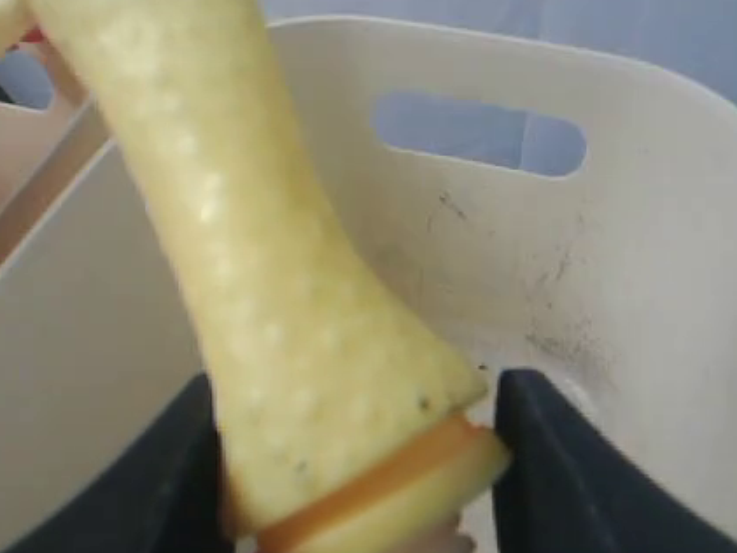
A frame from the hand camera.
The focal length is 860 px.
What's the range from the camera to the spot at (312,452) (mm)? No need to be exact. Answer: 96 mm
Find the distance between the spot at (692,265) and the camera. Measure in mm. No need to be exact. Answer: 260 mm
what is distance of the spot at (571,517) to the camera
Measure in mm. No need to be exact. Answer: 84 mm
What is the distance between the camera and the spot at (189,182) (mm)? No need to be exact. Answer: 106 mm
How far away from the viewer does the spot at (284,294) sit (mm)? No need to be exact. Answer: 101 mm
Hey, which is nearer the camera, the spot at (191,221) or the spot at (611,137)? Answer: the spot at (191,221)
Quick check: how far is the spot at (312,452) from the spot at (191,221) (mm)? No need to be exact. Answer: 32 mm
